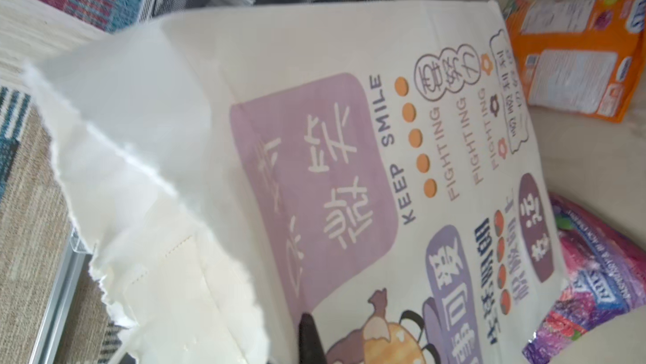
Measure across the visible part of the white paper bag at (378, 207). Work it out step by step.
Physical size: about 27.8 cm
Edges: (92, 275), (540, 170)
Apparent size = sqrt((540 - 92)^2 + (275 - 170)^2) = 460 px
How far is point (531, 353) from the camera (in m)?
0.304
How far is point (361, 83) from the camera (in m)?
0.122
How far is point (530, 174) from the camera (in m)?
0.199
